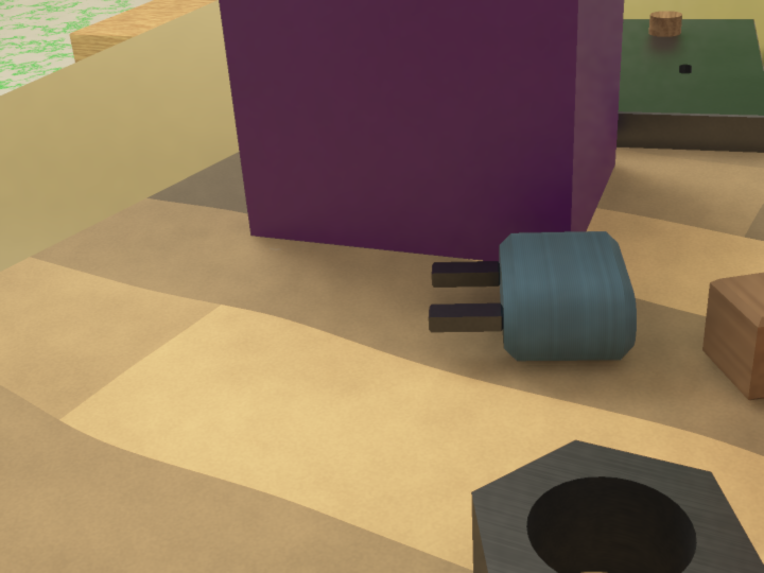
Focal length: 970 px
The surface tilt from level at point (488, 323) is 90 degrees.
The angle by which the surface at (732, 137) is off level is 90 degrees.
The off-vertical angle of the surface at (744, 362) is 0 degrees.
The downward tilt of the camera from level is 28 degrees.
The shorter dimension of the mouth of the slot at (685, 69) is 0.5 cm.
